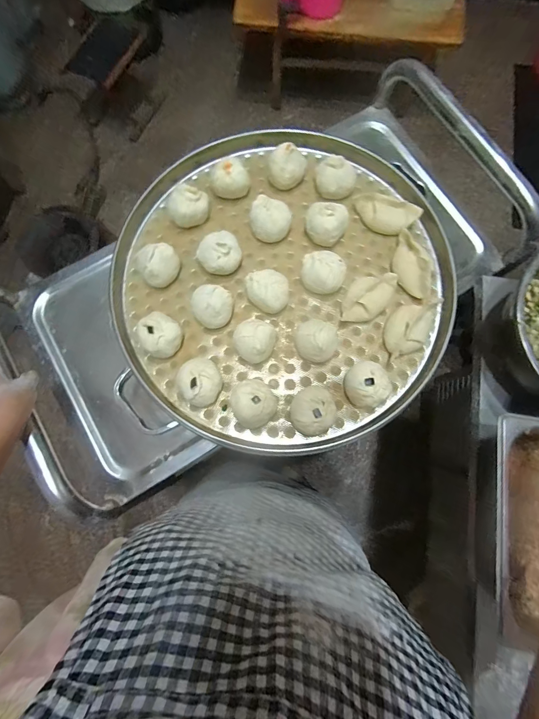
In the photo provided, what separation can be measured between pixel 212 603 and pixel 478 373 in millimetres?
511

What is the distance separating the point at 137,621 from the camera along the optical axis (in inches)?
7.56

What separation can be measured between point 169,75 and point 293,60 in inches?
23.03

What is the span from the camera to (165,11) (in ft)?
5.00

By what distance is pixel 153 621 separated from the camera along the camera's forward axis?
0.629 ft

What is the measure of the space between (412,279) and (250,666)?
474 millimetres

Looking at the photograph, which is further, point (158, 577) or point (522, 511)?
point (522, 511)

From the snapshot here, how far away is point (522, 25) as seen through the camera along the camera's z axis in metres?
1.47

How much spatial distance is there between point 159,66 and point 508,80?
1.66 m

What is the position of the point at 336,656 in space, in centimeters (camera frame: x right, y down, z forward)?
(4.0, 17.7, 19.6)

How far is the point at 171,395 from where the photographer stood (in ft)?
1.55

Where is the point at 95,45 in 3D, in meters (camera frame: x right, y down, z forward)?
(-0.752, -1.360, 1.420)

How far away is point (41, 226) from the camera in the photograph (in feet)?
4.54

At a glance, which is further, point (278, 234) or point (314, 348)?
point (278, 234)

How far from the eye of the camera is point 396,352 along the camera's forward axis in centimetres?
46.0

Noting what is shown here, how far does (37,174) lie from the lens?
1364mm

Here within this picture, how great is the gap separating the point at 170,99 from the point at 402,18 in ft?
3.32

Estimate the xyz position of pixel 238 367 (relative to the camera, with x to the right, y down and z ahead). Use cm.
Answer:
(-4.5, 1.1, 48.2)

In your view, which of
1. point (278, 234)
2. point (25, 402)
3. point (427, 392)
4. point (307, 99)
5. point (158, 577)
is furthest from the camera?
point (307, 99)

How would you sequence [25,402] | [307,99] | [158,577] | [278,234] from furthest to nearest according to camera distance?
[307,99]
[278,234]
[25,402]
[158,577]

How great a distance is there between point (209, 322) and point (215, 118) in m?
1.59

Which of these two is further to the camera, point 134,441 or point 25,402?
point 134,441

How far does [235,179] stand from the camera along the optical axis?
1.638 feet
